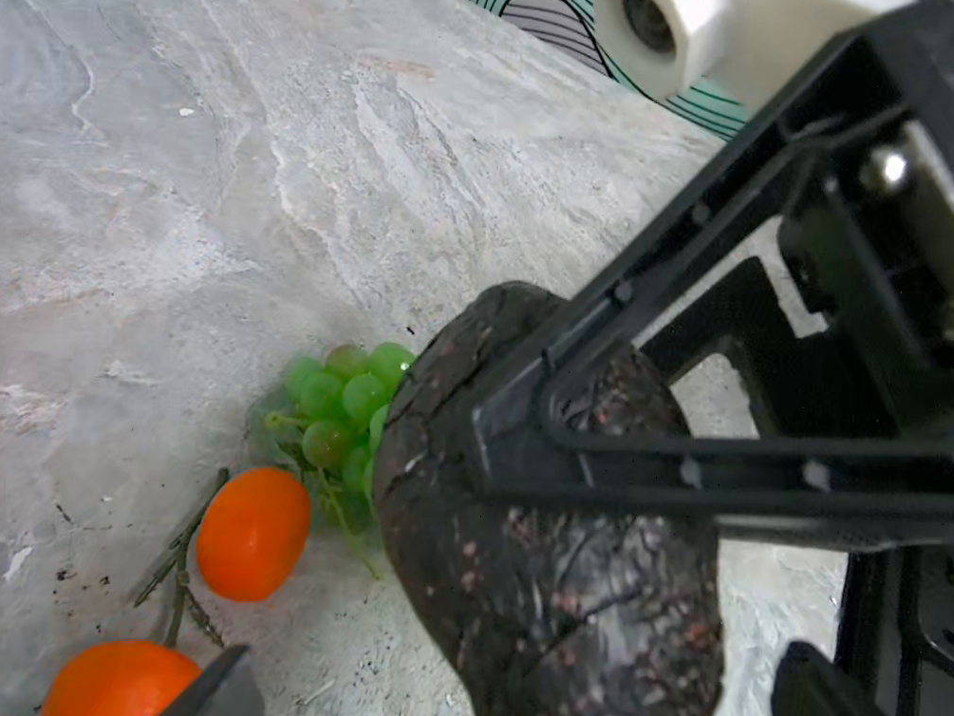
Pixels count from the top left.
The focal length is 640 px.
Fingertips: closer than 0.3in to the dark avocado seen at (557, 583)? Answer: nope
